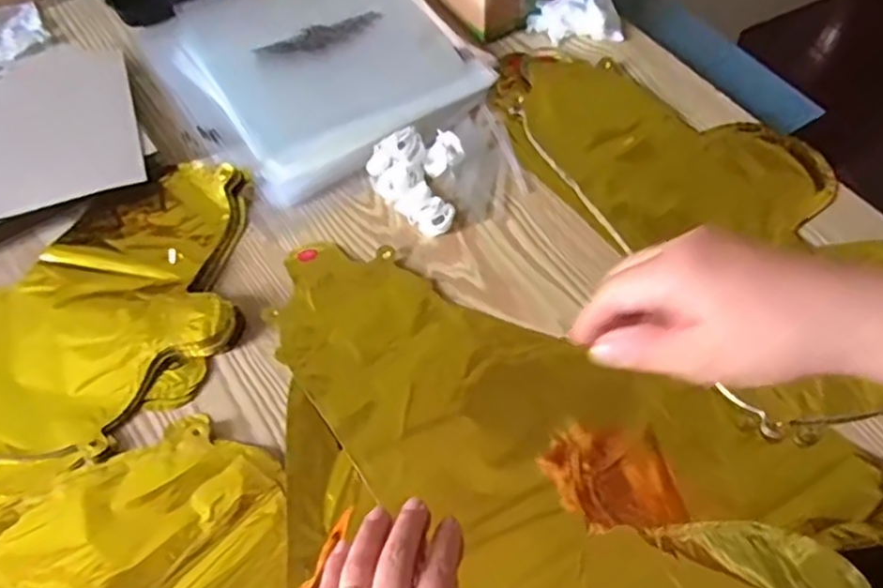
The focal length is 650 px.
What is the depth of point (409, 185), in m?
0.501
